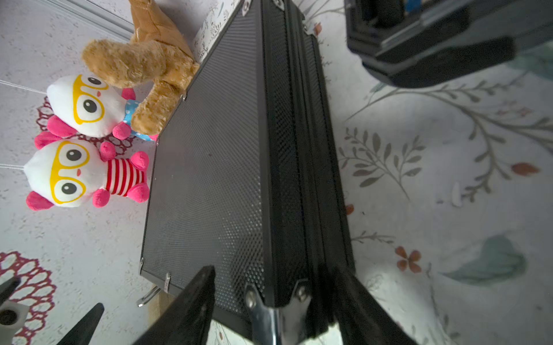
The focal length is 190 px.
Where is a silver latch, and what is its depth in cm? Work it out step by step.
Location: (277, 324)
Edge pixels: (249, 316), (306, 311)
Span in the image = √((306 - 249)² + (316 - 311)²) = 57 px
Physical span ≈ 2.5 cm
Distance = focal length · physical span / span in the image = 190 · 2.5 / 57 = 8.3 cm
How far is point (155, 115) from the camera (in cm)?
36.4
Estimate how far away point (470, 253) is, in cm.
8.4
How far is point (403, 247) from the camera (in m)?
0.103
